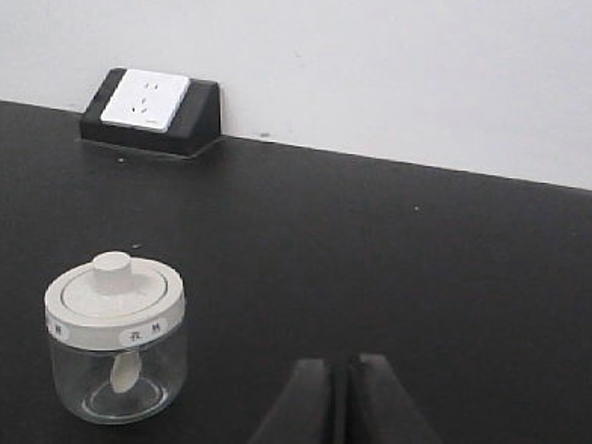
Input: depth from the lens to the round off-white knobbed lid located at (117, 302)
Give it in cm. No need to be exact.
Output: About 43 centimeters from the camera.
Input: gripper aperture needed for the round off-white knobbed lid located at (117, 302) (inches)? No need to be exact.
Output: Something like 3 inches.
